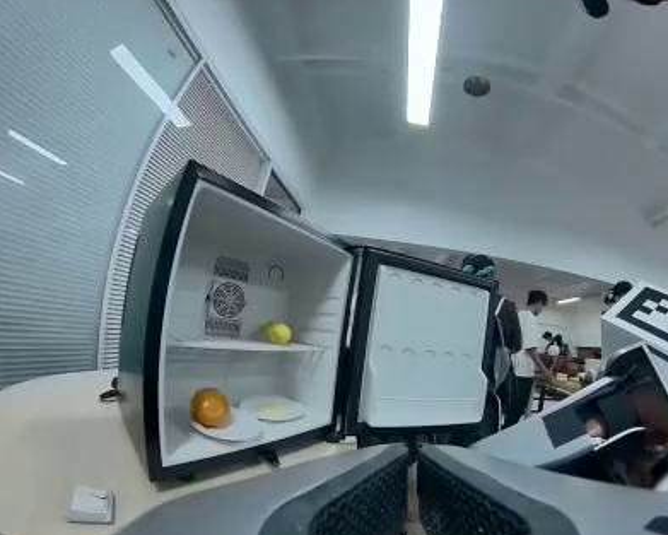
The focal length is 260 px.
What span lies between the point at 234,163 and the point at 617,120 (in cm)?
371.1

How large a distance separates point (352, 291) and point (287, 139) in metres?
2.499

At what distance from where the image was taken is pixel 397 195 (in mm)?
3047

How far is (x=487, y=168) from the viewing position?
2.796 m

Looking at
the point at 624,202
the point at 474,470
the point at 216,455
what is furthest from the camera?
the point at 624,202

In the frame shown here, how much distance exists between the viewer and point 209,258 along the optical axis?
58.2 cm

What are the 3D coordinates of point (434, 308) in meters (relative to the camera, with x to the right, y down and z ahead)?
(0.246, 0.098, 0.597)

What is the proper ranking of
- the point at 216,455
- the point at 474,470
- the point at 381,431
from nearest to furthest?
the point at 474,470
the point at 216,455
the point at 381,431

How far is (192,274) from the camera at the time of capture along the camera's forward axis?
55.5 centimetres

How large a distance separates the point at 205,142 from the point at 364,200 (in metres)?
1.910

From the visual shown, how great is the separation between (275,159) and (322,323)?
89.75 inches

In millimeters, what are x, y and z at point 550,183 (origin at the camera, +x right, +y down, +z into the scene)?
(2645, -1218, 2532)

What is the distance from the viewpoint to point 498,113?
2.291m

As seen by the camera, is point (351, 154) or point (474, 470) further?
point (351, 154)

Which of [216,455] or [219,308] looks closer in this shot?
[216,455]

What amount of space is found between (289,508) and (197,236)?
57.6 centimetres

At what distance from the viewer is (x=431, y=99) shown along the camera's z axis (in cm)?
185.6

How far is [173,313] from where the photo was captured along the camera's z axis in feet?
1.694

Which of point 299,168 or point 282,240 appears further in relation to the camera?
point 299,168

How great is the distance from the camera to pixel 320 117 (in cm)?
310.5

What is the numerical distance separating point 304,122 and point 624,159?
379.7cm

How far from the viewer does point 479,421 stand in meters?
0.506

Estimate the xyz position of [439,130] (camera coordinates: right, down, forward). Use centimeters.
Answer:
(115.8, -168.3, 280.1)
